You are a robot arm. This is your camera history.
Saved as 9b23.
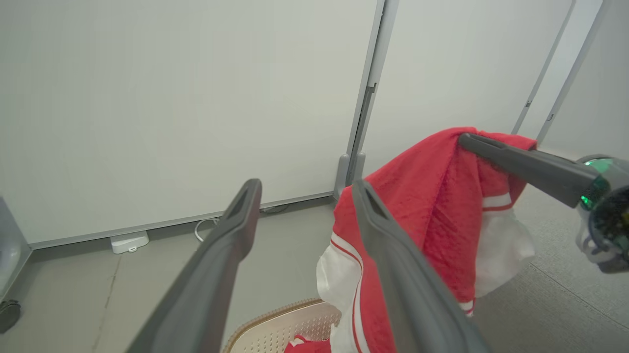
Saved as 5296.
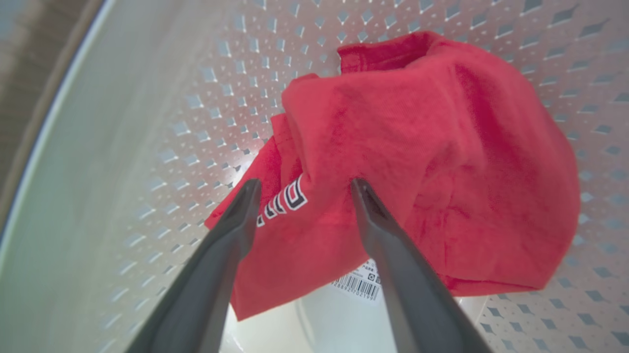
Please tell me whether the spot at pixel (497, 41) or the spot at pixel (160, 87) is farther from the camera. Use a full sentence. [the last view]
Of the spot at pixel (497, 41) and the spot at pixel (160, 87), the camera is farther from the spot at pixel (160, 87).
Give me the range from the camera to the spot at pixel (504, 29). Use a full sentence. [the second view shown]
The picture puts the spot at pixel (504, 29) at a depth of 10.4 cm.
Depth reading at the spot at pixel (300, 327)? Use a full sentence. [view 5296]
Relative to the camera, the spot at pixel (300, 327) sits at a depth of 18.9 cm.
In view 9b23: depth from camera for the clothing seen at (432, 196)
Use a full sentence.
The picture puts the clothing seen at (432, 196) at a depth of 18.4 cm.
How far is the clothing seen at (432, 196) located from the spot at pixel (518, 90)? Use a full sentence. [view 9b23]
The spot at pixel (518, 90) lies at a distance from the clothing seen at (432, 196) of about 139.6 cm.
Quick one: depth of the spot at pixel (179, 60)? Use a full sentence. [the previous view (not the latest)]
From the lens, the spot at pixel (179, 60) is about 54.5 cm away.
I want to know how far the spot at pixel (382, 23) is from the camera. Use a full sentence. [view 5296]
Judging by eye, the spot at pixel (382, 23) is 13.0 cm from the camera.
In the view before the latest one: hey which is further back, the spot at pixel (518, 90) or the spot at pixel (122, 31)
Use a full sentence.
Ranking the spot at pixel (518, 90) and the spot at pixel (122, 31) by depth, the farther comes out as the spot at pixel (518, 90).
